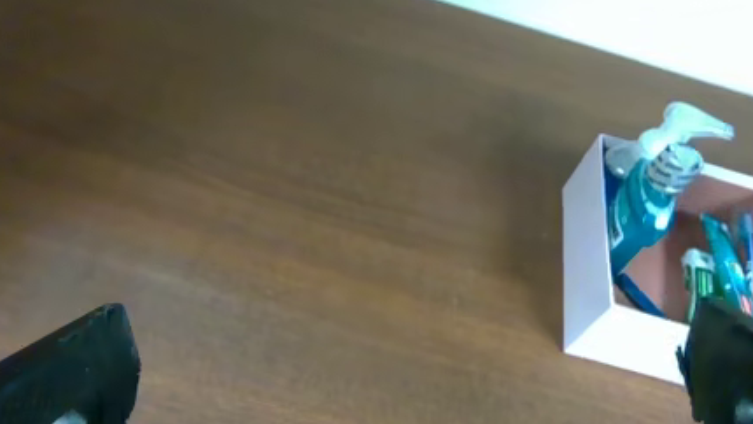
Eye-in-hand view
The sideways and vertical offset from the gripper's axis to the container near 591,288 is 15 cm right and 26 cm down.
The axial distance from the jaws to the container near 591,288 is 30 cm.
